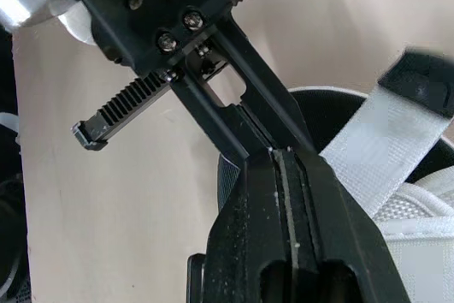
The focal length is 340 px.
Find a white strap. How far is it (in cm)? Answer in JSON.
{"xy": [392, 132], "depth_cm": 10.1}
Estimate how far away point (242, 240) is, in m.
0.06
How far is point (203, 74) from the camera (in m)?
0.12
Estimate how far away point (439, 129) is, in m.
0.10
